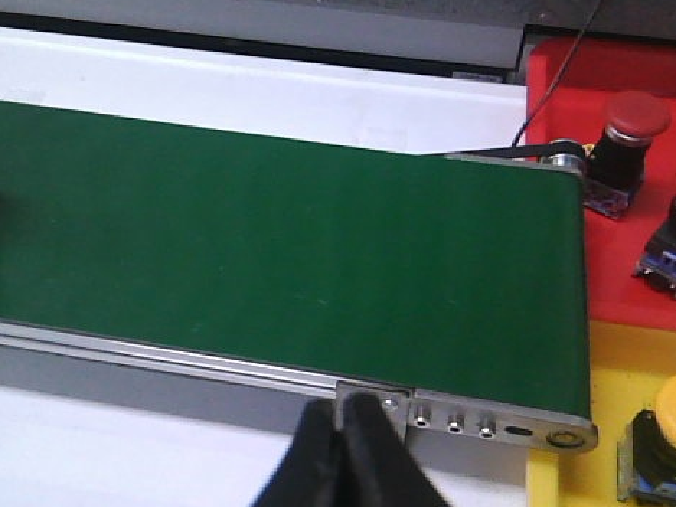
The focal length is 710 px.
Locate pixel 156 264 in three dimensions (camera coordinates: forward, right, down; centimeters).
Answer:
(35.2, -9.0, 0.5)

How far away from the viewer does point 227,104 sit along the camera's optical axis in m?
0.540

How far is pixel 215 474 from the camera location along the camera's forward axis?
0.357 meters

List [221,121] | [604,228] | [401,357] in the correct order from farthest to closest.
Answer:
[221,121] > [604,228] > [401,357]

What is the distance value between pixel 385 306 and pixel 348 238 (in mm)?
46

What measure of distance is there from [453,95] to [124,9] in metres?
0.271

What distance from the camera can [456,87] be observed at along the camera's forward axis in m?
0.552

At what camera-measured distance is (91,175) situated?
1.286 feet

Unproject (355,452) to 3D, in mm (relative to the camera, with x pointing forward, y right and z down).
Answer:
(92, 2, 26)

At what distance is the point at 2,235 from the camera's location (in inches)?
14.32

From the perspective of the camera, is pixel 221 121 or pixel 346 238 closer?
pixel 346 238

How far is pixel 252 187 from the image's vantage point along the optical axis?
385 millimetres

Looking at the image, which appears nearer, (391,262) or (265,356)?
(265,356)

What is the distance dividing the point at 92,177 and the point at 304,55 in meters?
0.249

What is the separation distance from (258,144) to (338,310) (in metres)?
0.123

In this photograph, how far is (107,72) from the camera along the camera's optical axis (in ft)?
1.853

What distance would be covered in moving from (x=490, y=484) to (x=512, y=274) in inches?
4.14

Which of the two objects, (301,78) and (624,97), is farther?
(301,78)

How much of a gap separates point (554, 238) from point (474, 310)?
64 mm

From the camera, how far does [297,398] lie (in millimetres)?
375

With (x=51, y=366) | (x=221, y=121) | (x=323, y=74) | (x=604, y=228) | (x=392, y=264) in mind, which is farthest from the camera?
(x=323, y=74)

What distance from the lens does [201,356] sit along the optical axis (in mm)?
320

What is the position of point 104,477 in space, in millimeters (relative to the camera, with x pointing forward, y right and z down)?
(356, -117, 112)
